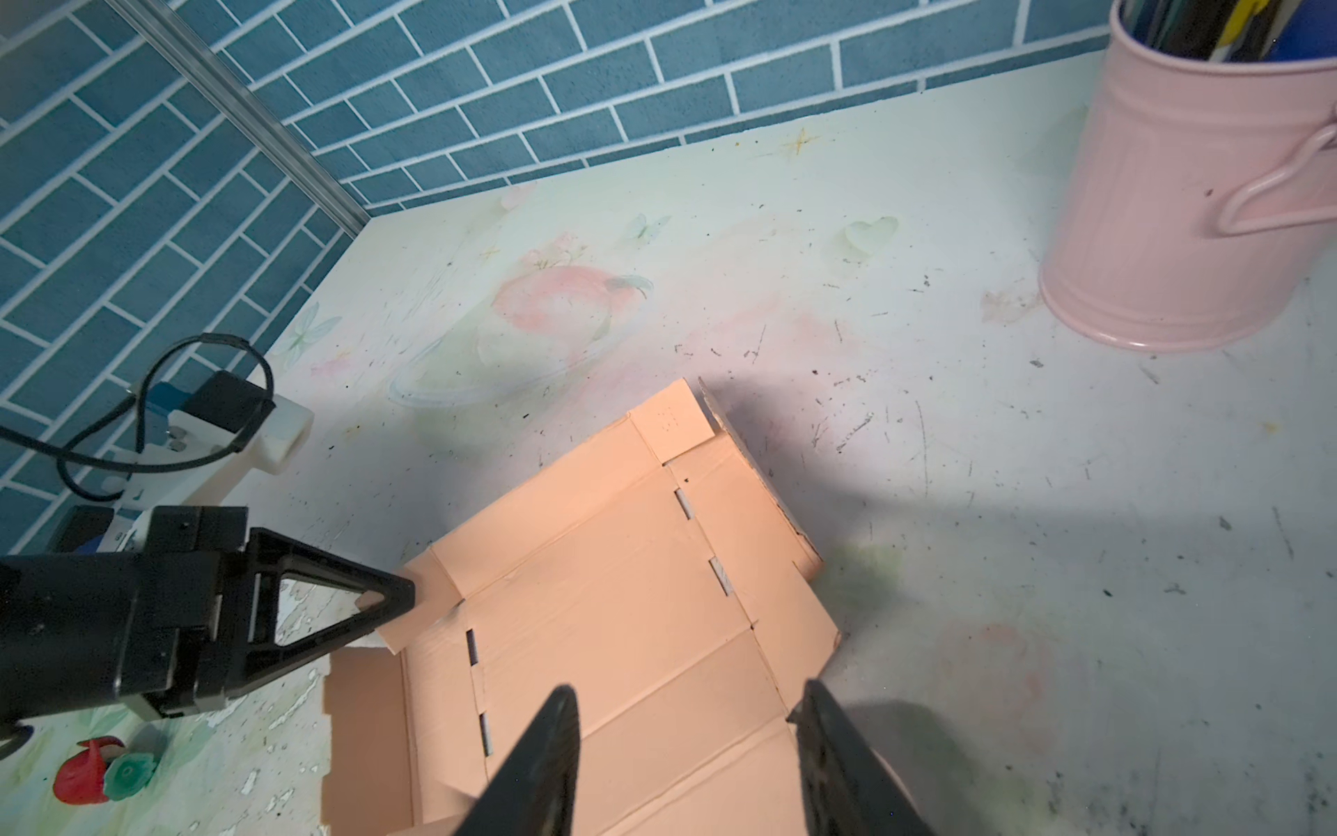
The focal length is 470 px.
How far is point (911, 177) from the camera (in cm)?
33.6
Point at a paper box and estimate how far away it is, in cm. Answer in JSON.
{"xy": [624, 582], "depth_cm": 25.5}
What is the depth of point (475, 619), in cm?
28.2
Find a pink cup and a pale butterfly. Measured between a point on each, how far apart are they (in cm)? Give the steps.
Pink cup: at (1200, 210), depth ≈ 17.0 cm
Pale butterfly: at (299, 338), depth ≈ 60.2 cm
Difference across the image ≈ 67.5 cm
Depth difference = 60.2 - 17.0 = 43.2 cm
Straight-line distance = √(difference across the image² + depth difference²) = √(67.5² + 43.2²) = 80.1 cm
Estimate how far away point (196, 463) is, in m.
0.212
